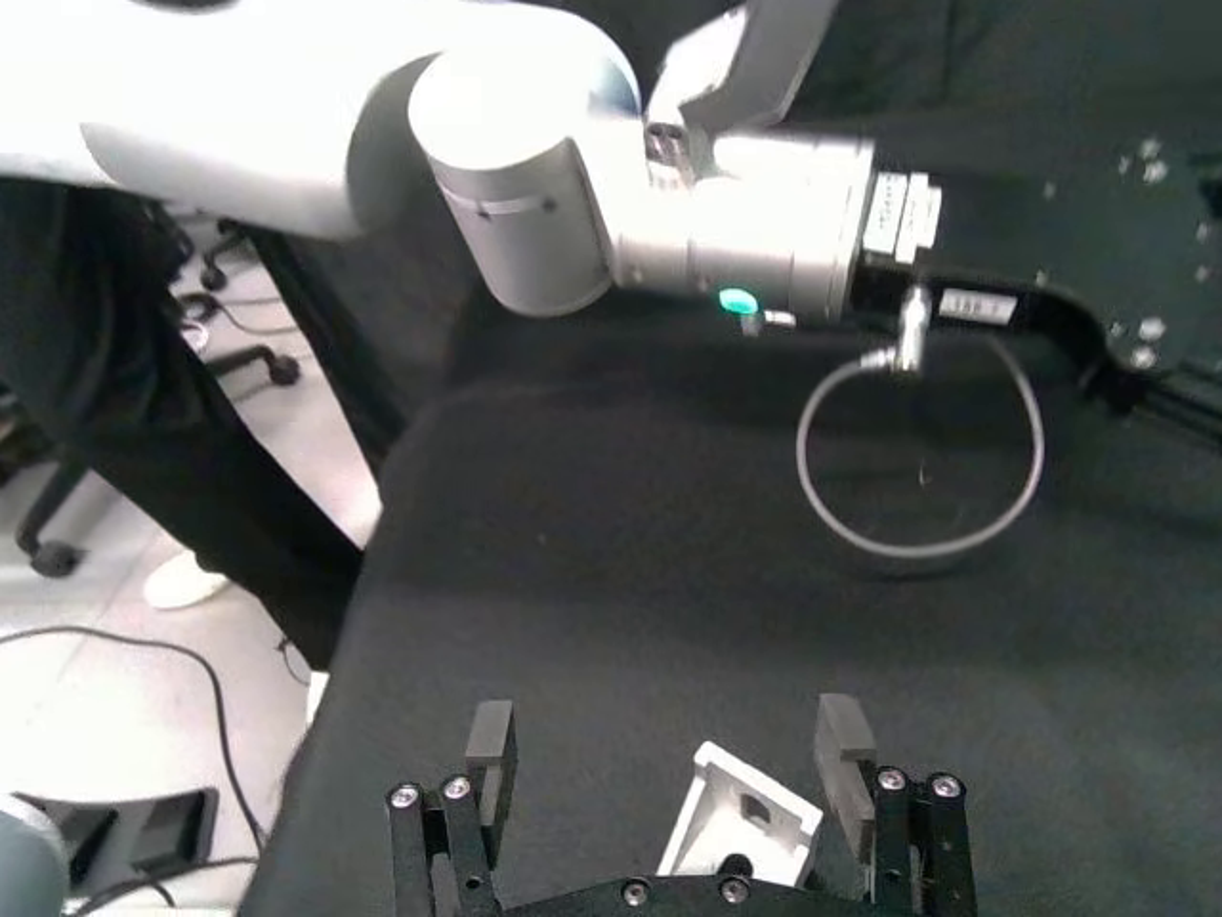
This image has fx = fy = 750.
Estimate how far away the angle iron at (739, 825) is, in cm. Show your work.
Real span ≈ 3.5 cm
Edge pixels: (681, 807), (810, 849)
Apparent span = √((810 − 681)² + (849 − 807)²) = 136 px
Depth = focal length × real span / apparent span = 750 × 3.5 / 136 = 19.3 cm
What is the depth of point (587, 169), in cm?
23.2
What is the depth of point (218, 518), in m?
0.786
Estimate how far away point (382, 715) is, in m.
0.266
